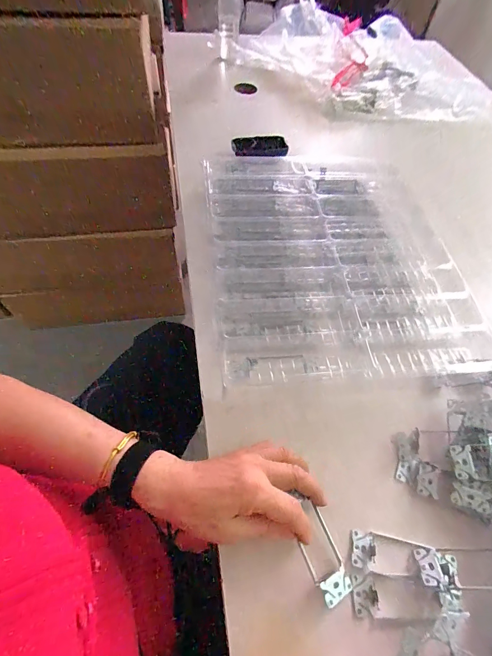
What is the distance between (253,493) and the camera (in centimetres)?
26.7

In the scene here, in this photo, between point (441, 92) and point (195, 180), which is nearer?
point (195, 180)

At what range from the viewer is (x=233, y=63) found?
2.871ft

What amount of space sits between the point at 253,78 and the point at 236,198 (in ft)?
1.918

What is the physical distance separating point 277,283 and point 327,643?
0.390 m

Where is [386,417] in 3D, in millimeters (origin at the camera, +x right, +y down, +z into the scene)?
(172, 112, 381)

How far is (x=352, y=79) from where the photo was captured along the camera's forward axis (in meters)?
0.885

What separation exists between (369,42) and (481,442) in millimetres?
1045

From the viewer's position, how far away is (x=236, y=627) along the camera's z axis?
10.46 inches

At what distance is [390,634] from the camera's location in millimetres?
263

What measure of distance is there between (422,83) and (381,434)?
89.7 centimetres

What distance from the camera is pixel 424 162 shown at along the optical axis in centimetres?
78.7

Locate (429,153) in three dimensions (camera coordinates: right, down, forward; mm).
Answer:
(422, -393, 780)

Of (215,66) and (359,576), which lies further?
(215,66)

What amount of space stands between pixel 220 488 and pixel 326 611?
0.156m

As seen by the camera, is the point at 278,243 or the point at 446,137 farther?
the point at 446,137

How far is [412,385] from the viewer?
1.330 ft

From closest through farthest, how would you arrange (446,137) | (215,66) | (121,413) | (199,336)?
(121,413) < (199,336) < (446,137) < (215,66)

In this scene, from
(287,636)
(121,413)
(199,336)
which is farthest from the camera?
(199,336)

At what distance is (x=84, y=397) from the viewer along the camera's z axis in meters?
0.354

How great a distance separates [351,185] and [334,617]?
1.985 feet

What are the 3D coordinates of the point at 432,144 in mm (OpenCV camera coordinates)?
(428, -413, 778)

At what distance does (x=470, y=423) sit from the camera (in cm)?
36.2
